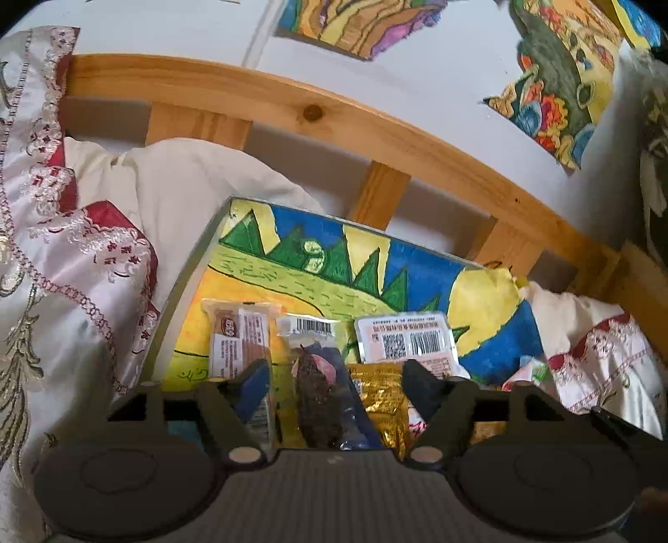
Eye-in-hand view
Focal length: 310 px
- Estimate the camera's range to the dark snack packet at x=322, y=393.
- roughly 186 mm
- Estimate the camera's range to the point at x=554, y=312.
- roughly 370 mm
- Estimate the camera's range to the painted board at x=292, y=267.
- roughly 293 mm
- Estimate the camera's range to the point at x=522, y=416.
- roughly 68 mm
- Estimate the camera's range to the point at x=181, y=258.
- roughly 229 mm
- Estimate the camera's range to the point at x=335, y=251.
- roughly 315 mm
